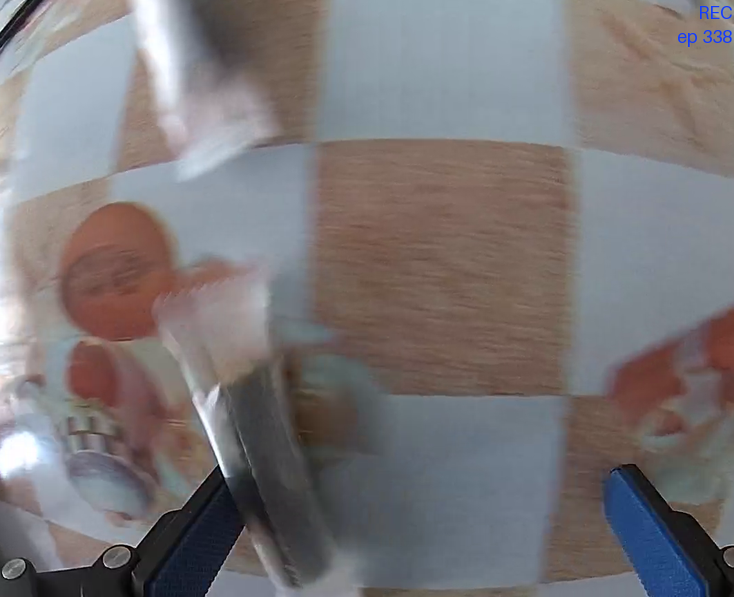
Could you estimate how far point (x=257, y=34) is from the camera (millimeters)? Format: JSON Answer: {"answer_mm": 106}
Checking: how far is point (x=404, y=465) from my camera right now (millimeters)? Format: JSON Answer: {"answer_mm": 110}
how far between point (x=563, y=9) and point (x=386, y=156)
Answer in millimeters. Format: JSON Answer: {"answer_mm": 69}
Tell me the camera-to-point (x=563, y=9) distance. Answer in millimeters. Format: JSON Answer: {"answer_mm": 92}
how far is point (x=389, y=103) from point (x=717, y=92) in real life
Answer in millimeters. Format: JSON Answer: {"answer_mm": 102}
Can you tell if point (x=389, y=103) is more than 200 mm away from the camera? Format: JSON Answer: {"answer": false}
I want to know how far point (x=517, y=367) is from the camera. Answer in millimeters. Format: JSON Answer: {"answer_mm": 103}
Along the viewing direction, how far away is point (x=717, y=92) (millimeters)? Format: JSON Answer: {"answer_mm": 87}
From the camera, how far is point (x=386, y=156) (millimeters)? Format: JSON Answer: {"answer_mm": 104}
